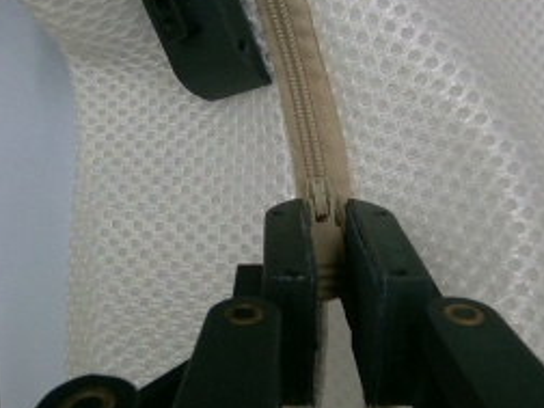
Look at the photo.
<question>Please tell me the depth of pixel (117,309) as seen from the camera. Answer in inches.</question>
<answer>5 inches</answer>
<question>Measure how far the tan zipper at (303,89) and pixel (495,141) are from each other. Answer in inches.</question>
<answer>2 inches</answer>
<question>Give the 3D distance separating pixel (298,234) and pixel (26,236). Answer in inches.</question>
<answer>4 inches</answer>
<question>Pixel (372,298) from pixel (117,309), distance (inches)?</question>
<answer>3 inches</answer>
